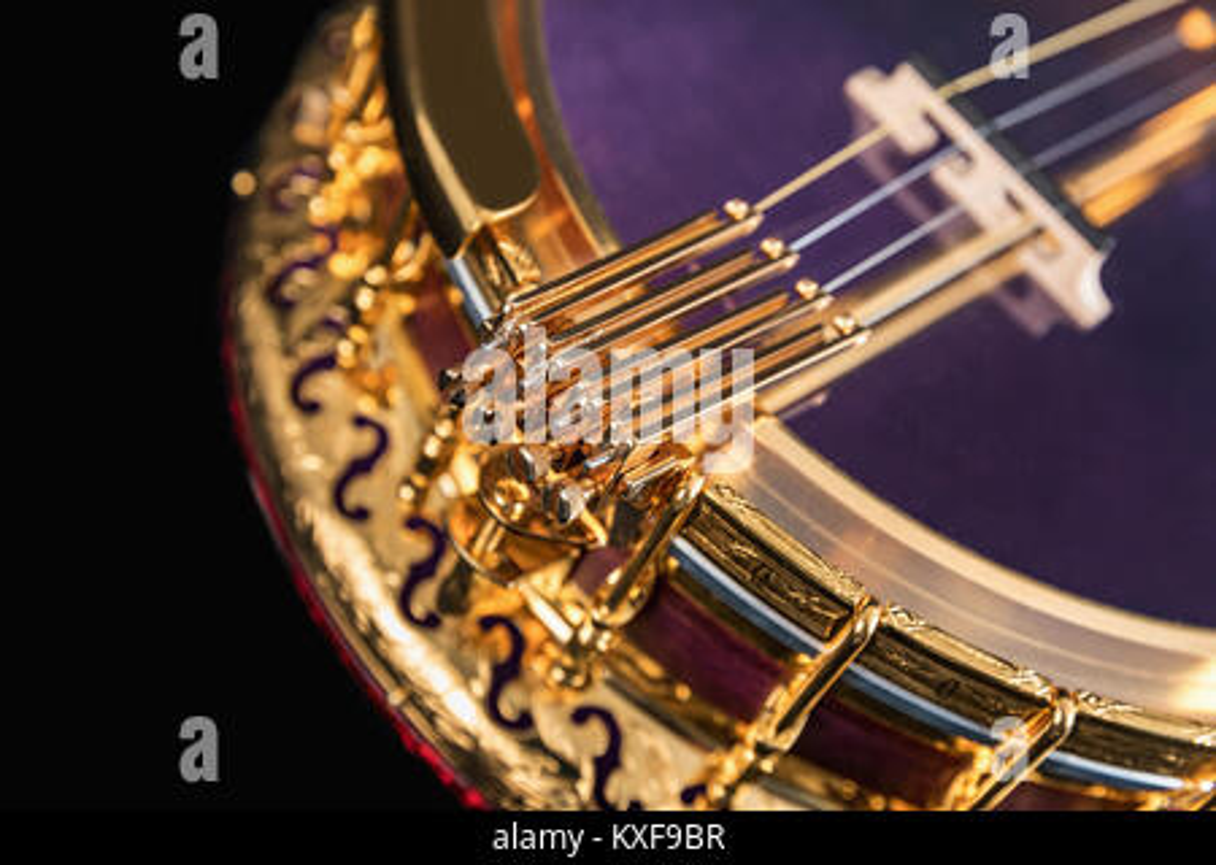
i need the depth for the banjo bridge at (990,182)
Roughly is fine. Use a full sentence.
In camera coordinates, the banjo bridge at (990,182) has a depth of 46 centimetres.
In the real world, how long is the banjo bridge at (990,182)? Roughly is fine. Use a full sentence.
Tip to tip, the banjo bridge at (990,182) measures about 6 centimetres.
